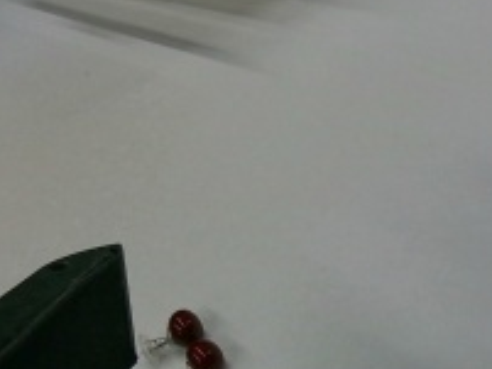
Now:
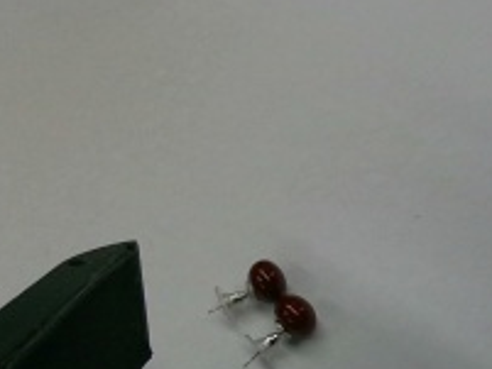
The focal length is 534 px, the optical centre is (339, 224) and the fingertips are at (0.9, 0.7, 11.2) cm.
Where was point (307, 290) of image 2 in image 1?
[222, 335]
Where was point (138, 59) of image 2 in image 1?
[106, 137]
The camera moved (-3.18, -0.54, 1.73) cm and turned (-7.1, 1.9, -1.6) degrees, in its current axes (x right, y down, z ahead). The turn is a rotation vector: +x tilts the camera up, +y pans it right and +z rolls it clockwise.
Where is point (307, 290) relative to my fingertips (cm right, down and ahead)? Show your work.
In image 1: (222, 335)
Lens distortion: small
Without the rotation = (222, 335) rotated by (7.1, -1.9, 1.6) degrees = (203, 264)
Parallax in x = 203 - 307 = -104 px
Pixels from centre = 203 - 339 = -136 px
Depth = (focal length * move right - pixels from centre * move ahead) / parallax = (534 * (-3.18) - (-136) * 1.73) / (-104) = (-1698.12 - (-235.28)) / (-104) = -1462.84 / (-104) = 14.1 cm
Right of the camera = (x - centre x) * depth / focal length = (307 - 339) * 14.1 / 534 = -0.8 cm
Down from the camera = (y - centre y) * depth / focal length = (290 - 224) * 14.1 / 534 = 1.7 cm
From the fingertips = (right, down, depth) - fingertips = (-0.8, 1.7, 14.1) - (0.9, 0.7, 11.2) = (-1.7, 1.0, 2.9) cm
Between the fingers? no
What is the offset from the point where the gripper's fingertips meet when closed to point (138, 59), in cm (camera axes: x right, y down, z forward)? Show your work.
In image 1: (106, 137)
Lens distortion: small
Without the rotation = (106, 137) rotated by (7.1, -1.9, 1.6) degrees = (81, 58)
Parallax in x = 81 - 138 = -57 px
Pixels from centre = 81 - 339 = -258 px
Depth = (focal length * move right - pixels from centre * move ahead) / parallax = (534 * (-3.18) - (-258) * 1.73) / (-57) = (-1698.12 - (-446.34)) / (-57) = -1251.78 / (-57) = 22.0 cm
Right of the camera = (x - centre x) * depth / focal length = (138 - 339) * 22.0 / 534 = -8.3 cm
Down from the camera = (y - centre y) * depth / focal length = (59 - 224) * 22.0 / 534 = -6.8 cm
From the fingertips = (right, down, depth) - fingertips = (-8.3, -6.8, 22.0) - (0.9, 0.7, 11.2) = (-9.2, -7.5, 10.8) cm
Between the fingers? no
